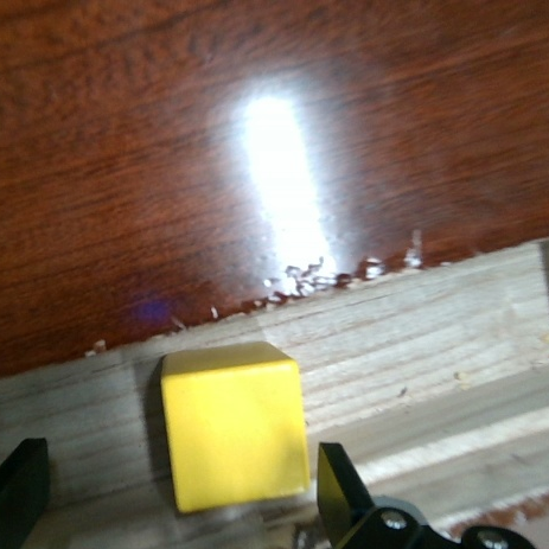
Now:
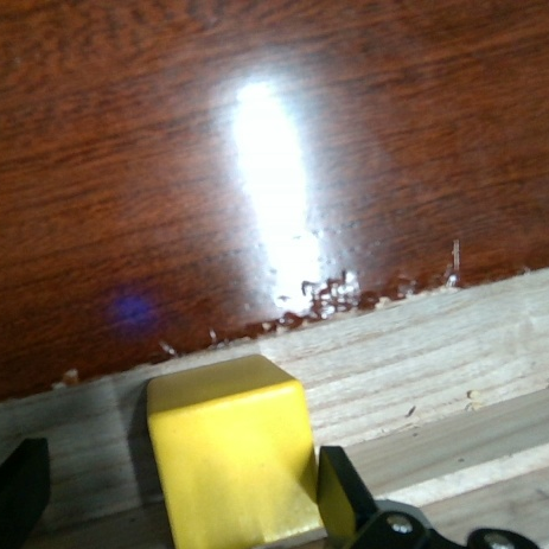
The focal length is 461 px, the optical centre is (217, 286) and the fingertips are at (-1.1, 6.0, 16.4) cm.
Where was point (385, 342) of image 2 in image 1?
[377, 328]
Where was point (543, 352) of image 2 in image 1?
[526, 336]
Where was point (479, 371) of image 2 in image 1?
[466, 354]
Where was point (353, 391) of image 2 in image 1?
[349, 374]
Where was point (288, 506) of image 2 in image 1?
[282, 469]
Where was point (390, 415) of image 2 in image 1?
[384, 395]
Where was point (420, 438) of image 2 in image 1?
[411, 415]
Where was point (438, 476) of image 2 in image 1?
[423, 444]
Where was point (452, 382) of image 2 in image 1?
[440, 364]
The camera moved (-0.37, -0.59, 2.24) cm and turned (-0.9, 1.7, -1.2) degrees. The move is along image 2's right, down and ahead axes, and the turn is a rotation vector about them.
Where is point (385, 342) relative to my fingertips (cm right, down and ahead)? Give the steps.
Match in image 1: (377, 328)
Lens distortion: small
With the camera's turn undone = (377, 328) rotated by (0.9, -1.7, 1.2) degrees = (361, 323)
Parallax in x = 361 - 385 = -24 px
Pixels from centre = 361 - 217 = 144 px
Depth = (focal length * move right - pixels from centre * move ahead) / parallax = (461 * (-0.37) - 144 * 2.24) / (-24) = (-170.57 - 322.56) / (-24) = -493.13 / (-24) = 20.5 cm
Right of the camera = (x - centre x) * depth / focal length = (385 - 217) * 20.5 / 461 = 7.5 cm
Down from the camera = (y - centre y) * depth / focal length = (342 - 286) * 20.5 / 461 = 2.5 cm
From the fingertips = (right, down, depth) - fingertips = (7.5, 2.5, 20.5) - (-1.1, 6.0, 16.4) = (8.6, -3.5, 4.1) cm
Between the fingers? no
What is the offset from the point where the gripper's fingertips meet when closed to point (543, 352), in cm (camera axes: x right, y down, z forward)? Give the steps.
Match in image 1: (526, 336)
Lens distortion: small
With the camera's turn undone = (526, 336) rotated by (0.9, -1.7, 1.2) degrees = (505, 334)
Parallax in x = 505 - 543 = -38 px
Pixels from centre = 505 - 217 = 288 px
Depth = (focal length * move right - pixels from centre * move ahead) / parallax = (461 * (-0.37) - 288 * 2.24) / (-38) = (-170.57 - 645.12) / (-38) = -815.69 / (-38) = 21.5 cm
Right of the camera ≈ 15.4 cm
Down from the camera ≈ 3.1 cm
From the fingertips = (right, down, depth) - fingertips = (15.4, 3.1, 21.5) - (-1.1, 6.0, 16.4) = (16.5, -2.9, 5.1) cm
Between the fingers? no
